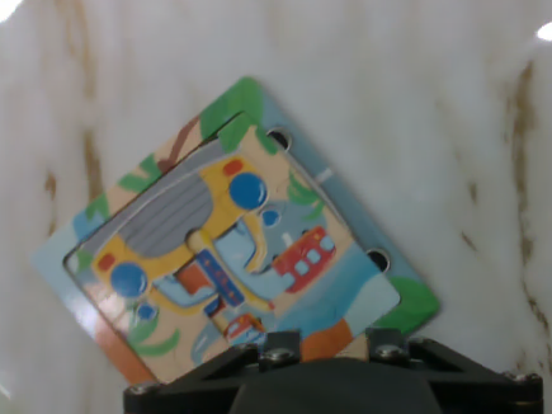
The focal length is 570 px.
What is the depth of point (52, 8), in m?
0.29
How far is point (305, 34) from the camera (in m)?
0.28
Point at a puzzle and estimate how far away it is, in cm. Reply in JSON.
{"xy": [215, 255], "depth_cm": 28.1}
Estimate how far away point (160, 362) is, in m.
0.28
